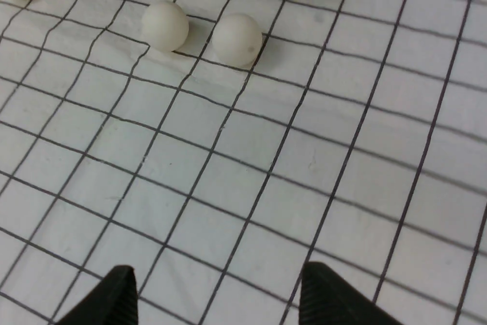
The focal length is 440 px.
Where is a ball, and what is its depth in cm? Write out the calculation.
Location: (237, 37)
Edges: (213, 33), (261, 45)
Span in the image = sqrt((261 - 213)^2 + (45 - 33)^2) = 49 px
True span ≈ 4.1 cm
Depth = focal length * true span / span in the image = 440 * 4.1 / 49 = 36.8 cm
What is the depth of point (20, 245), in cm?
33.9
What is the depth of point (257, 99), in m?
0.358
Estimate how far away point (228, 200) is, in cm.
32.7
